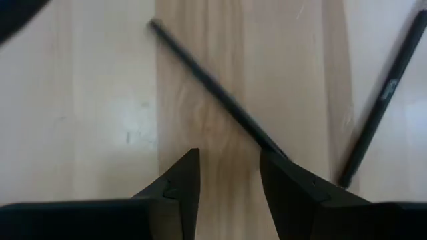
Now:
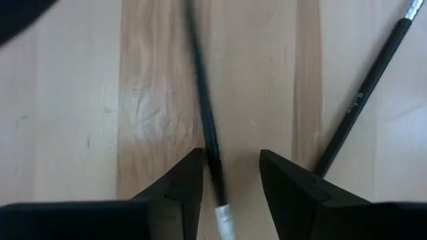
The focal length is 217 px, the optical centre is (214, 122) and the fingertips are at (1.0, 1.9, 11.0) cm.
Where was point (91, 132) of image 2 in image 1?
[130, 128]
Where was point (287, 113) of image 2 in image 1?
[321, 103]
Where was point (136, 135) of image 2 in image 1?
[175, 128]
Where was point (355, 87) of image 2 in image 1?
[383, 76]
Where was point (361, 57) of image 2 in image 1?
[387, 49]
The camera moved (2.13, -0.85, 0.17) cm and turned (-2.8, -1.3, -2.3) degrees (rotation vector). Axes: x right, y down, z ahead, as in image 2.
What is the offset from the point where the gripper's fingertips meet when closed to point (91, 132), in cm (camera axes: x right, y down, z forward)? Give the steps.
In image 1: (130, 128)
Lens distortion: small
Corrected for the turn = (130, 128) rotated by (2.8, 1.3, 2.3) degrees = (136, 114)
Parallax in x = 136 - 91 = 45 px
Pixels from centre = 136 - 214 = -78 px
Depth = (focal length * move right - pixels from centre * move ahead) / parallax = (217 * 2.13 - (-78) * 0.17) / 45 = (462.21 - (-13.26)) / 45 = 475.47 / 45 = 10.6 cm
Right of the camera = (x - centre x) * depth / focal length = (91 - 214) * 10.6 / 217 = -6.0 cm
Down from the camera = (y - centre y) * depth / focal length = (132 - 122) * 10.6 / 217 = 0.5 cm
Offset = (right, down, depth) - fingertips = (-6.0, 0.5, 10.6) - (1.0, 1.9, 11.0) = (-7.0, -1.4, -0.4) cm
Would closing now pinch that exact spot? no
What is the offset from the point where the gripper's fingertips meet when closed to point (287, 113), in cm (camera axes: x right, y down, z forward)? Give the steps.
In image 1: (321, 103)
Lens distortion: small
Corrected for the turn = (321, 103) rotated by (2.8, 1.3, 2.3) degrees = (329, 96)
Parallax in x = 329 - 287 = 42 px
Pixels from centre = 329 - 214 = 115 px
Depth = (focal length * move right - pixels from centre * move ahead) / parallax = (217 * 2.13 - 115 * 0.17) / 42 = (462.21 - 19.55) / 42 = 442.66 / 42 = 10.5 cm
Right of the camera = (x - centre x) * depth / focal length = (287 - 214) * 10.5 / 217 = 3.5 cm
Down from the camera = (y - centre y) * depth / focal length = (113 - 122) * 10.5 / 217 = -0.4 cm
Offset = (right, down, depth) - fingertips = (3.5, -0.4, 10.5) - (1.0, 1.9, 11.0) = (2.5, -2.3, -0.5) cm
Would closing now pinch that exact spot? no
